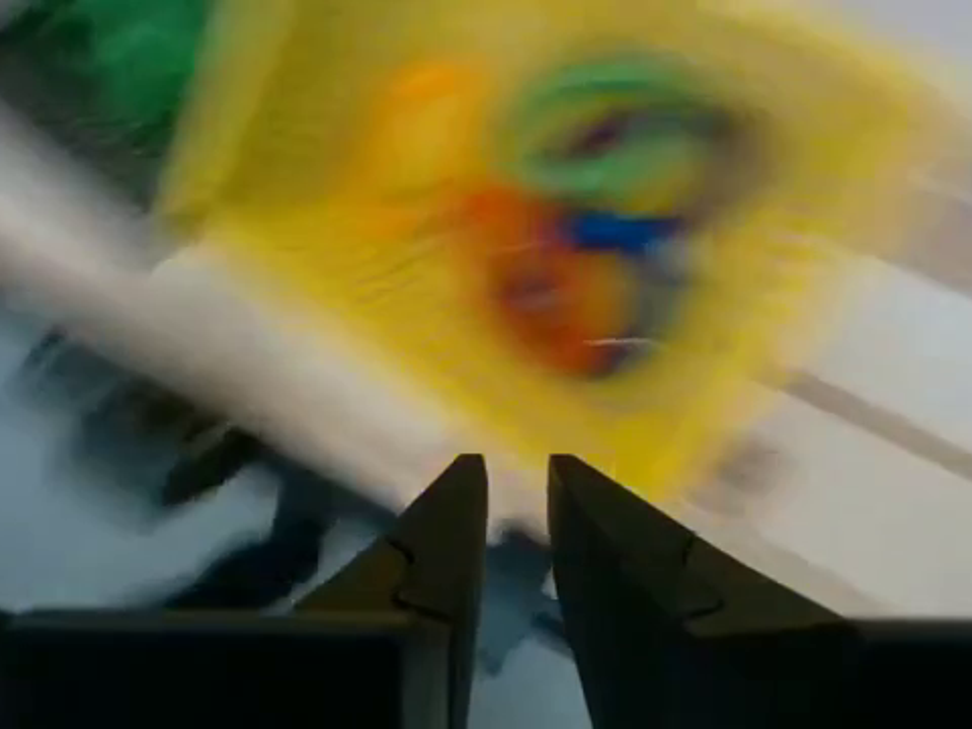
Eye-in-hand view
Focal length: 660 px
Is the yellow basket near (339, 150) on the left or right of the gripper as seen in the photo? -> left
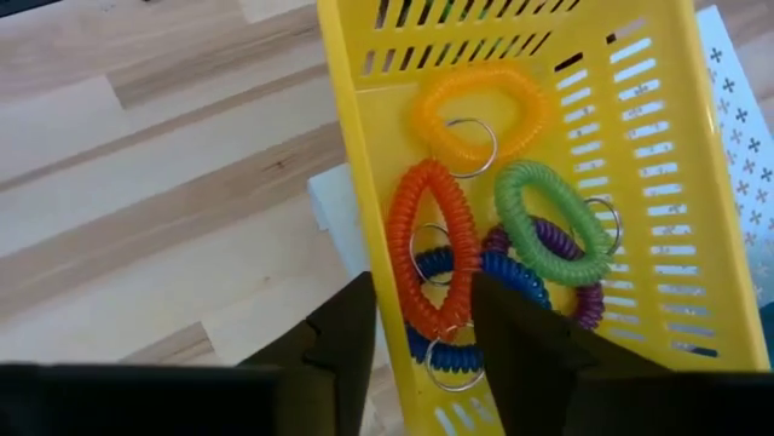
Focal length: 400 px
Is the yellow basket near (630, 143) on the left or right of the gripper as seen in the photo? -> right
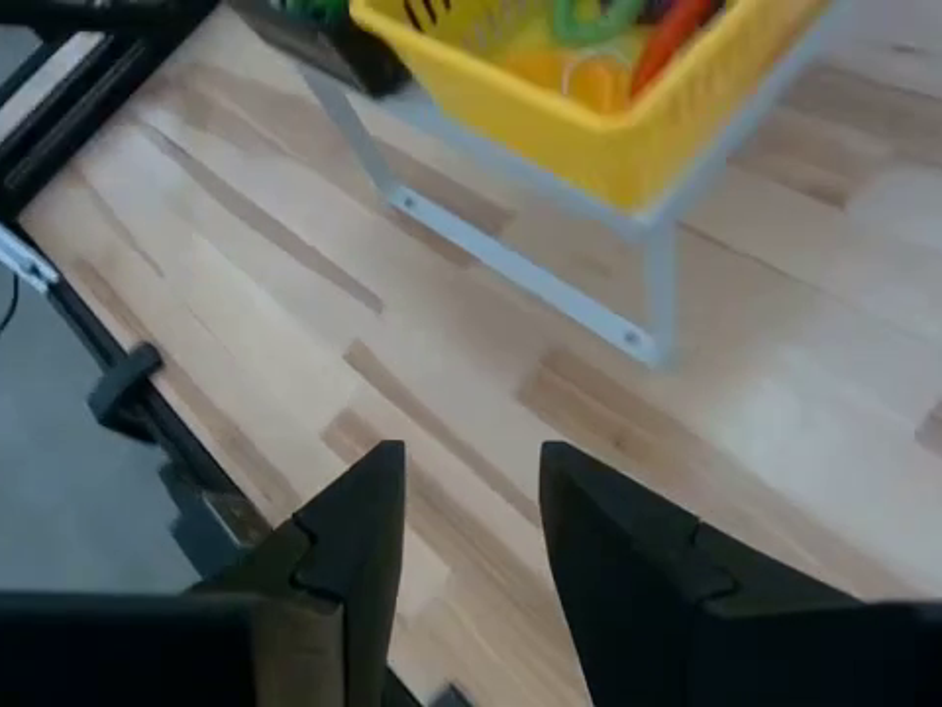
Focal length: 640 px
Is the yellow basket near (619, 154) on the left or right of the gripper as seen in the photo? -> right
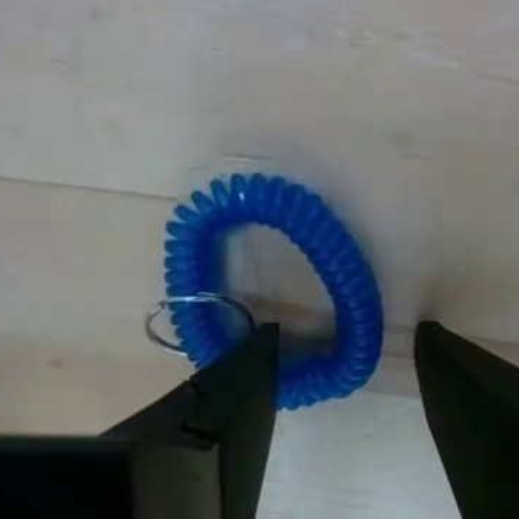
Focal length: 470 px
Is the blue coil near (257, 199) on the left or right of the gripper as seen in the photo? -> left
